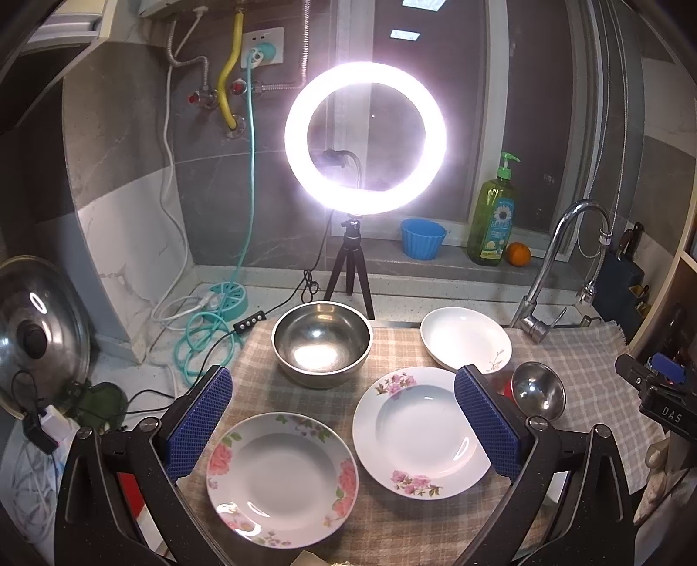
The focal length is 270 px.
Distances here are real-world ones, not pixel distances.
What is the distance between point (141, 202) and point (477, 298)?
2.638ft

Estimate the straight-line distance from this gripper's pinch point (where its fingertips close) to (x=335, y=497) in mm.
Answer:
229

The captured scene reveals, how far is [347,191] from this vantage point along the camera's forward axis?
1.370 feet

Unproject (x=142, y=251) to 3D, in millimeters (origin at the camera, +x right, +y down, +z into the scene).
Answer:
(-410, -75, 427)

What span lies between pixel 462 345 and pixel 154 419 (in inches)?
19.56

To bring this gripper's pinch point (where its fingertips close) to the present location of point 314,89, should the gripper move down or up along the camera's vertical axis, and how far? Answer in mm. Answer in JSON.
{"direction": "up", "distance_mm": 320}

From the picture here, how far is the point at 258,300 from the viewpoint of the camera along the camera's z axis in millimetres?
601

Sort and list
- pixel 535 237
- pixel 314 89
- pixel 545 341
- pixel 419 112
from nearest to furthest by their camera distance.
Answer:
pixel 314 89, pixel 419 112, pixel 545 341, pixel 535 237

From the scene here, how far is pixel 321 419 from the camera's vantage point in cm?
34.2

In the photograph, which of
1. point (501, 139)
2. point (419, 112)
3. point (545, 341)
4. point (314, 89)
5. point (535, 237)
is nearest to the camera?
point (314, 89)

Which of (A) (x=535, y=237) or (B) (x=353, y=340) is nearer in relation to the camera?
(B) (x=353, y=340)

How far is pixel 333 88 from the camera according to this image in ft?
1.008

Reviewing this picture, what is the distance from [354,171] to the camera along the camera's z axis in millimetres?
419

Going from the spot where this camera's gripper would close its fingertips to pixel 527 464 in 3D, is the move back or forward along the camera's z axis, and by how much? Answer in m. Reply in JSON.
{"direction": "back", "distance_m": 0.085}

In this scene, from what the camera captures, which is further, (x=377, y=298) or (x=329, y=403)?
(x=377, y=298)

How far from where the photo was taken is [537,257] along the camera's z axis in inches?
26.37

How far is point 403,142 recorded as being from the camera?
0.491 metres

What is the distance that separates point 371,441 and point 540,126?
84.2 centimetres

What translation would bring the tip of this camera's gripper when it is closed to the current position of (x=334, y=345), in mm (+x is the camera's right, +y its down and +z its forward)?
(-15, 54, 286)

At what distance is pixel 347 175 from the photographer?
1.376 feet

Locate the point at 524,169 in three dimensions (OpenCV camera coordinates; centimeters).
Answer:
(50.9, -33.7, 57.4)

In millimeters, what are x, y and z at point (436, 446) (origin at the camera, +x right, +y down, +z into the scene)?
(124, 213, 301)

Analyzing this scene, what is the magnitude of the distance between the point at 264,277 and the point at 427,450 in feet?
1.688

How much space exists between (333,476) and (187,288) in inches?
21.70

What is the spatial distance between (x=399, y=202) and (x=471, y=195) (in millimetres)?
329

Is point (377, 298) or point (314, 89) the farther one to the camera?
point (377, 298)

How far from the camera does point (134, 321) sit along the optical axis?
1.345 ft
